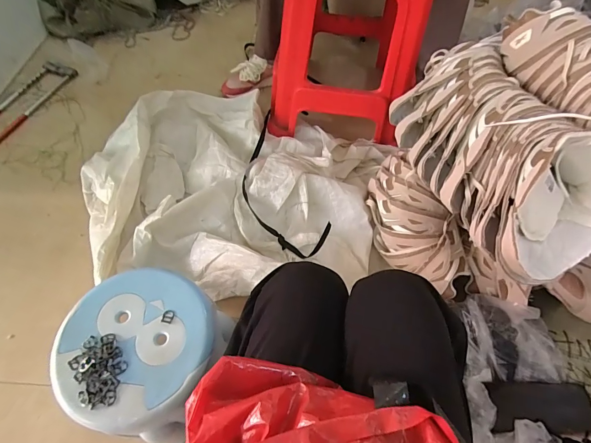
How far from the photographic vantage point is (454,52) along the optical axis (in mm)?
693

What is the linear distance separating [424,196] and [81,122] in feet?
3.14

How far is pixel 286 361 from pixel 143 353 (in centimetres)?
28.5

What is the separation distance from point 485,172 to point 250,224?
1.586ft

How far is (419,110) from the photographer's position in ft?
2.22

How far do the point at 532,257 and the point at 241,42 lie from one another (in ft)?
3.75

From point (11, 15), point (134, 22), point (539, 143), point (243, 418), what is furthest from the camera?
point (134, 22)

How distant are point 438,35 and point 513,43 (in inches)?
13.51

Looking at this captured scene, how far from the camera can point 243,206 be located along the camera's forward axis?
0.79 m

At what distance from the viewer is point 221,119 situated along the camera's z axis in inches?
38.43

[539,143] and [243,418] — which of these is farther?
[539,143]

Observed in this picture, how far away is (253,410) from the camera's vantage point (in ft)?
0.85

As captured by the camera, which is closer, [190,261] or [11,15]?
[190,261]

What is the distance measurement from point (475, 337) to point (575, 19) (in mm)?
572

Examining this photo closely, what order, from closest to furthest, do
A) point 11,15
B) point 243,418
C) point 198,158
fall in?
1. point 243,418
2. point 198,158
3. point 11,15

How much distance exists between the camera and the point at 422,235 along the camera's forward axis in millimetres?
690

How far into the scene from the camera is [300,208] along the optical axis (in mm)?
805

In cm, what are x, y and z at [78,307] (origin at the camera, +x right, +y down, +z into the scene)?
(-33.2, 13.2, 51.0)

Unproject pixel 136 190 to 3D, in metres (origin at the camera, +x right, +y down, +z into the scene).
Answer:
(-0.377, -0.073, 0.789)

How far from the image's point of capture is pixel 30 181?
816 millimetres

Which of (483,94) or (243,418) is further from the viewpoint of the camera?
(483,94)

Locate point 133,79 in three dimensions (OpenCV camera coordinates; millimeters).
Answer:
(-529, -462, 1088)

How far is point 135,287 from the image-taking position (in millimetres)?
550
